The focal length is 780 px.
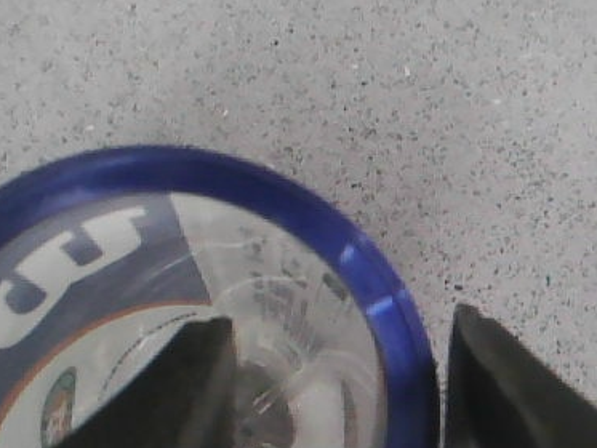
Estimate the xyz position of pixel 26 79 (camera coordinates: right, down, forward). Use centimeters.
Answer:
(-11.9, -6.4, 35.2)

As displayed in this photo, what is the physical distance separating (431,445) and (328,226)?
0.038m

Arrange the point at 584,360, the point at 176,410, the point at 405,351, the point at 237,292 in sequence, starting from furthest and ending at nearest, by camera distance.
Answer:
the point at 584,360, the point at 237,292, the point at 405,351, the point at 176,410

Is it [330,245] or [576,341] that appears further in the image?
[576,341]

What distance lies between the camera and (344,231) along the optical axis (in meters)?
0.128

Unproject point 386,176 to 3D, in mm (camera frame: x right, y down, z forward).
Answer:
(40, -21, 350)

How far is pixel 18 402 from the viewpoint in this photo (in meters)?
0.144

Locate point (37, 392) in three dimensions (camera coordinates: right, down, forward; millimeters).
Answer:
(-47, 30, 147)

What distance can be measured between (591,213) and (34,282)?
0.277 m

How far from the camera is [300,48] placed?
1.194 ft

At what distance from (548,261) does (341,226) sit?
0.240 meters

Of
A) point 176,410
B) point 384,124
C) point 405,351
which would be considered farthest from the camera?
point 384,124

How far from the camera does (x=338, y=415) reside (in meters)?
0.143

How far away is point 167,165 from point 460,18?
0.911 ft

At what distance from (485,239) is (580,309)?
1.99 inches

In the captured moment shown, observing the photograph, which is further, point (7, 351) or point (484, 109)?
point (484, 109)

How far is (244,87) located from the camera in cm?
35.7

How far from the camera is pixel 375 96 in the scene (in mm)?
360

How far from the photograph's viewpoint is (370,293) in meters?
0.126

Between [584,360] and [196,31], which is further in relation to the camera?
[196,31]

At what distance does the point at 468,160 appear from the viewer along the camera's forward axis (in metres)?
0.354

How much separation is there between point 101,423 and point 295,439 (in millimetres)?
64

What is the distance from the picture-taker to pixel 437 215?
0.347 meters
